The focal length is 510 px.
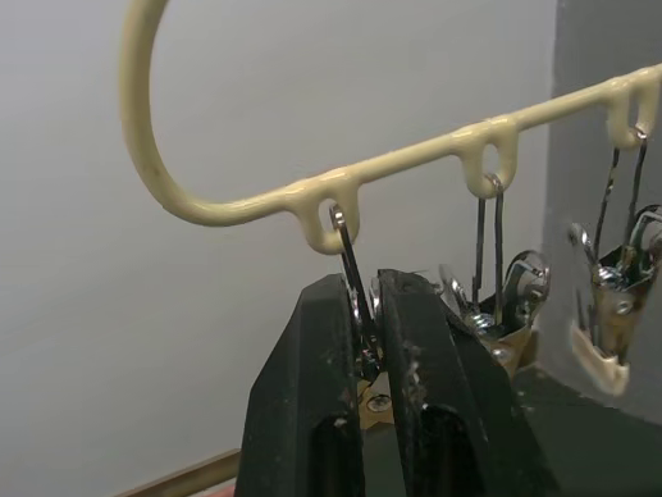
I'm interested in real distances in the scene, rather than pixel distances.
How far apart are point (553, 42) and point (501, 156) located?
33.86 inches

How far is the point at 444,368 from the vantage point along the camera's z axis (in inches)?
2.76

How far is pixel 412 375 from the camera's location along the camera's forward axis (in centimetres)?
6.9

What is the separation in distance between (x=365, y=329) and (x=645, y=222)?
0.401 ft

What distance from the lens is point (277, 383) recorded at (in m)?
0.072

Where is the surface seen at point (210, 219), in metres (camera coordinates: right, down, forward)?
(-0.028, -0.007, 0.118)

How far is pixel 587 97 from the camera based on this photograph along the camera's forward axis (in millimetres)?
150

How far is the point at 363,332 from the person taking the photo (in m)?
0.092

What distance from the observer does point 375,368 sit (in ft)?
0.300

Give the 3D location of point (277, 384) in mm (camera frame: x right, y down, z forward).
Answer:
(-8, 19, 71)

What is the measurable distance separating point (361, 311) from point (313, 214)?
30 mm

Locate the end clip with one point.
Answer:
(360,328)

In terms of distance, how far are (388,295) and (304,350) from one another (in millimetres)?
19

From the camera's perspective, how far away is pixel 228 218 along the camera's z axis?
4.68 inches

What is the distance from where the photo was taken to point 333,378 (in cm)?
7.0
